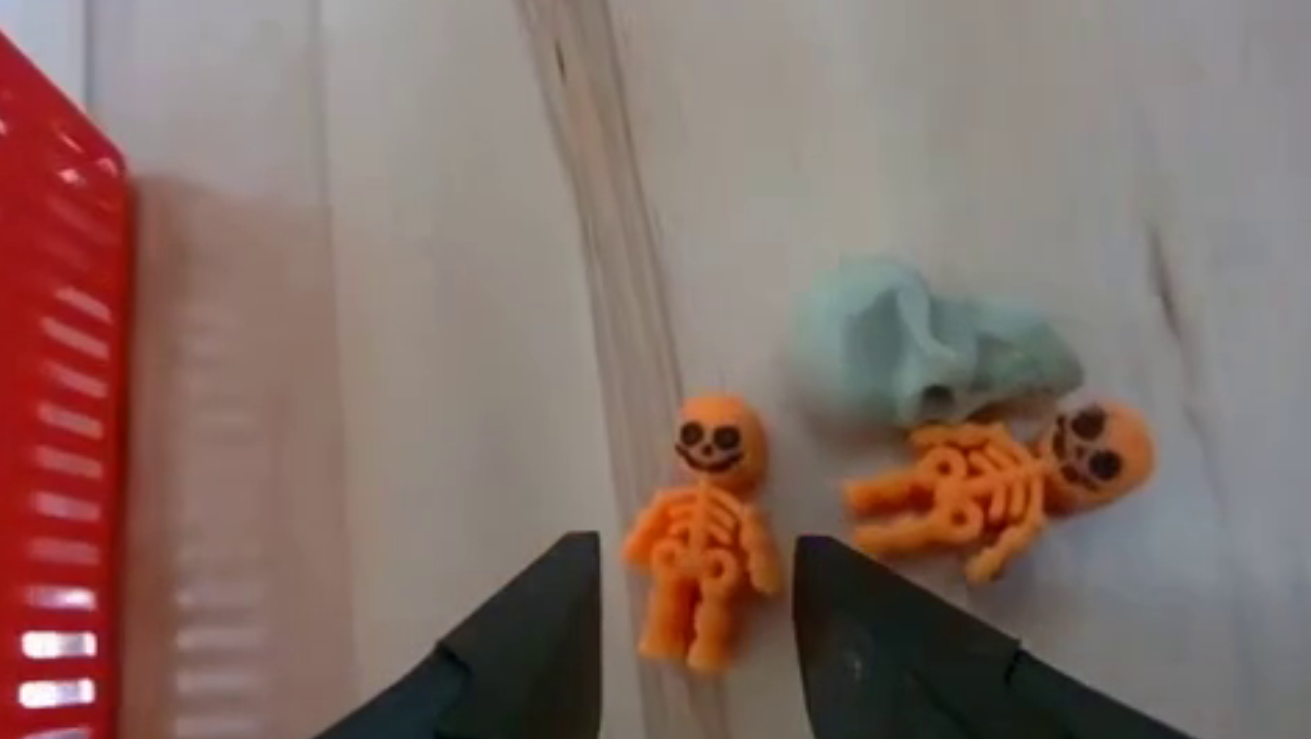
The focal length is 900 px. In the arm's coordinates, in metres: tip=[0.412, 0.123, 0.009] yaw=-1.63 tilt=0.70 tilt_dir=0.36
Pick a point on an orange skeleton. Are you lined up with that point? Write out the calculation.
Orange skeleton: pixel (701, 537)
Going straight down, the gripper lands at: (708, 576)
Offset right in the image: about 0.000 m
Offset up in the image: about 0.004 m
Image right, in the arm's axes = (cos(yaw), sin(yaw)) = (cos(-1.63), sin(-1.63)) = (-0.059, -0.998)
Image up, in the arm's axes = (-sin(yaw), cos(yaw)) = (0.998, -0.059)
Move = offset right * image right + offset up * image up = 0.000 * (-0.059, -0.998) + 0.004 * (0.998, -0.059) = (0.004, 0.000) m
Goal = tip + move = (0.412, 0.123) + (0.004, 0.000) = (0.416, 0.123) m
Length of the move = sqrt(0.004^2 + 0.000^2) = 0.004 m
Lined up (within 0.02 m)? 0.004 < 0.02, so yes
